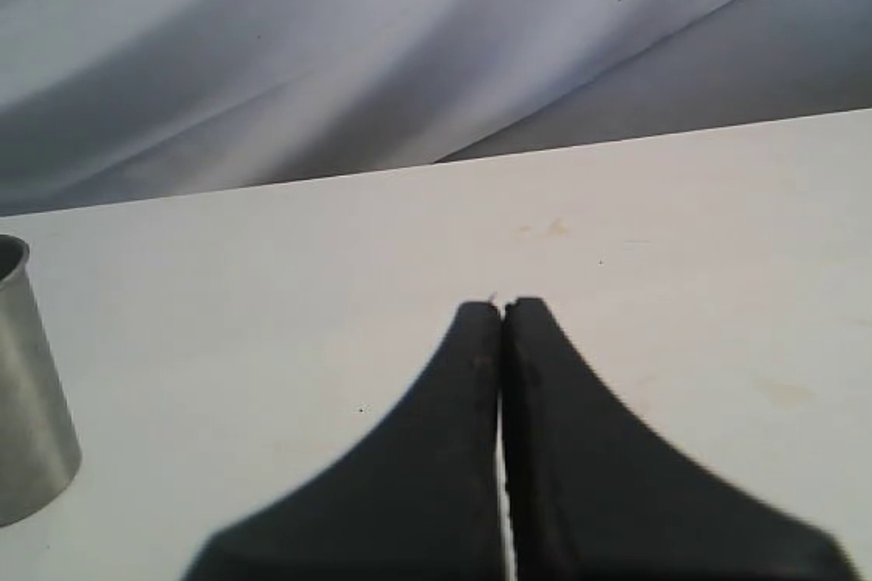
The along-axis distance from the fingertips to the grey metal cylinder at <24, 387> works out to 18.9 centimetres.
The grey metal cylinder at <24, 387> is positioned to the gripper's left.
